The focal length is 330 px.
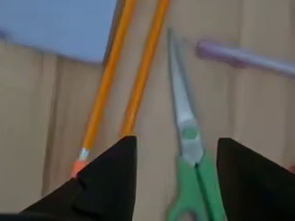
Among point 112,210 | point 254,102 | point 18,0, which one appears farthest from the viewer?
point 254,102

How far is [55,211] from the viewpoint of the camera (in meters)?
0.061

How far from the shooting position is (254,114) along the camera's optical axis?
0.263 meters

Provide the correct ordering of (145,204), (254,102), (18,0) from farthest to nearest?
(254,102)
(145,204)
(18,0)

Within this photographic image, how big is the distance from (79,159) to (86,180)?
158 mm

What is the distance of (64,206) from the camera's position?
0.207 ft

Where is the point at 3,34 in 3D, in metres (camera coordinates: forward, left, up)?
(0.216, 0.096, 0.051)

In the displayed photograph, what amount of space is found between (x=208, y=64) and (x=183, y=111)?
0.043m

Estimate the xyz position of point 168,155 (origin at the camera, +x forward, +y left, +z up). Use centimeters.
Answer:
(24.6, -1.6, -3.3)

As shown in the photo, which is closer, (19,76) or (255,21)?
(19,76)

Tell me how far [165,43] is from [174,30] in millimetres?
13

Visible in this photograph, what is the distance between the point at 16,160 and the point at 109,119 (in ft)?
0.223

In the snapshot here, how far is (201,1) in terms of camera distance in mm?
256

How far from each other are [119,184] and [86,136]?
0.521 feet

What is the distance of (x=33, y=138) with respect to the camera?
0.736 feet

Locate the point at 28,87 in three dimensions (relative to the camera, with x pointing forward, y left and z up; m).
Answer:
(0.225, 0.082, 0.016)

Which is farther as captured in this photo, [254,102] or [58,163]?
[254,102]

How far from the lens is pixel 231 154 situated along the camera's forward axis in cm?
9.1

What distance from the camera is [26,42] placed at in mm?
219

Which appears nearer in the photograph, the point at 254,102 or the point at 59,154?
the point at 59,154

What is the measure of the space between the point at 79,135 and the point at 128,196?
5.92 inches

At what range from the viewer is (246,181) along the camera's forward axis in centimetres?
8.2

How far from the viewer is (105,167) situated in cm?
8.2
